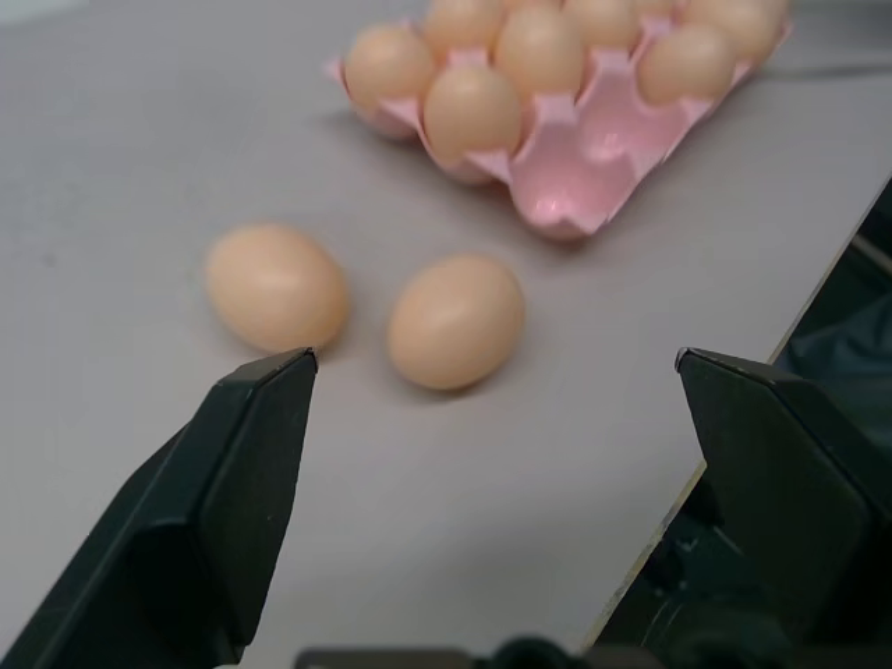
For the loose eggs, the width is 46 mm.
Looking through the camera, the loose eggs is about 158 mm away.
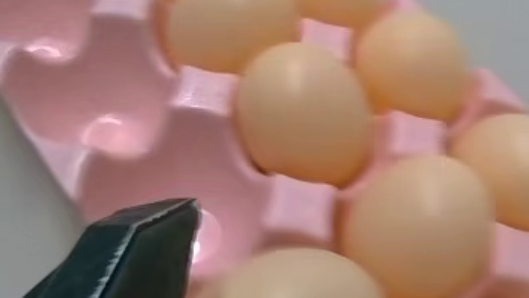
For the eggs, the width is 42 mm.
Looking through the camera, the eggs is about 165 mm away.
